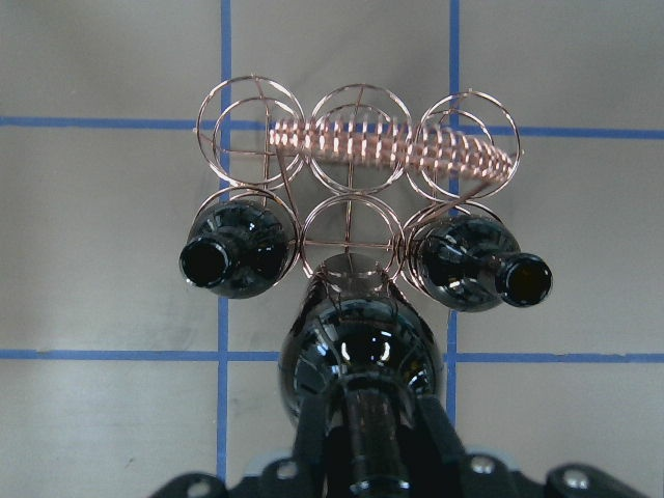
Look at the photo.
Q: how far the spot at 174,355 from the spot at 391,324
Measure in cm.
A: Straight line: 35.8 cm.
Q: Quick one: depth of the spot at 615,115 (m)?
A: Roughly 0.504 m from the viewpoint.
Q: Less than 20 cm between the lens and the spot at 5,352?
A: nope
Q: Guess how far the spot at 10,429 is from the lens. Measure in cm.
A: I'd estimate 48.9 cm.
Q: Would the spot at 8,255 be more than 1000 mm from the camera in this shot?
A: nope
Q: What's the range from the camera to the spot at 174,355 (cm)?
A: 49.4 cm.
